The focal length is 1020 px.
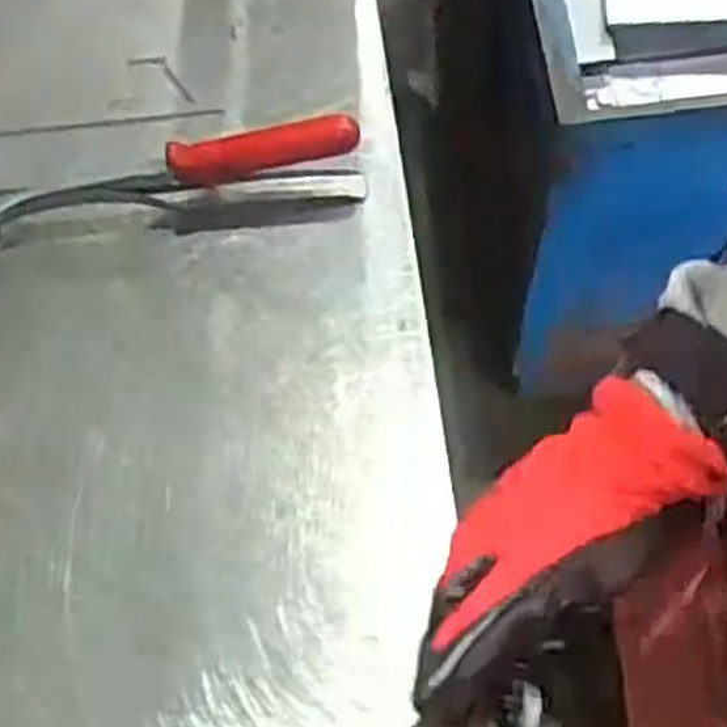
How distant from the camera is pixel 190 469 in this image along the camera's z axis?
1.582ft

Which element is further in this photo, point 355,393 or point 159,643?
point 355,393

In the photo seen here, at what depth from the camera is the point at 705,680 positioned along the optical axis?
0.502 metres

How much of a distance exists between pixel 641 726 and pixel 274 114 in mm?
388

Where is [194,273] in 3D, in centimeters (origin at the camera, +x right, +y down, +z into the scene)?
(-8.7, -4.7, 52.6)

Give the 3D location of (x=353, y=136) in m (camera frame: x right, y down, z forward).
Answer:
(-0.005, -0.109, 0.495)

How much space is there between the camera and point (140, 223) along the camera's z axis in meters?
0.536

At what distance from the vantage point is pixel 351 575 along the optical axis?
45.9cm

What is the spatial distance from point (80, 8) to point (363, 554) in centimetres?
36.6

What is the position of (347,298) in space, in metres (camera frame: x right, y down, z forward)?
(-0.008, -0.033, 0.522)

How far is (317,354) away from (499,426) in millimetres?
953

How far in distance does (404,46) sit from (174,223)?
147.5 centimetres

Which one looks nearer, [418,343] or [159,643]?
[159,643]

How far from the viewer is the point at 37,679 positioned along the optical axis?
0.449m

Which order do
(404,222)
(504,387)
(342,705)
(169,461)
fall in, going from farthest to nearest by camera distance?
(504,387)
(404,222)
(169,461)
(342,705)

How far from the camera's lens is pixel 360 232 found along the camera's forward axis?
534 millimetres

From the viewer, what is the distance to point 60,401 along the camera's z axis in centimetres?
49.2

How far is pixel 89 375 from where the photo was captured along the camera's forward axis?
1.636 feet

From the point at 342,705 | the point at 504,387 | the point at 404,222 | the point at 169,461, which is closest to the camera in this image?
the point at 342,705

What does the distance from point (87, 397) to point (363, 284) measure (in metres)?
0.149

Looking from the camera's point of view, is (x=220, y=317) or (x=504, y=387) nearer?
(x=220, y=317)

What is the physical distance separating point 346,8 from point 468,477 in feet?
2.839

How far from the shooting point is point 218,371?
0.502 metres
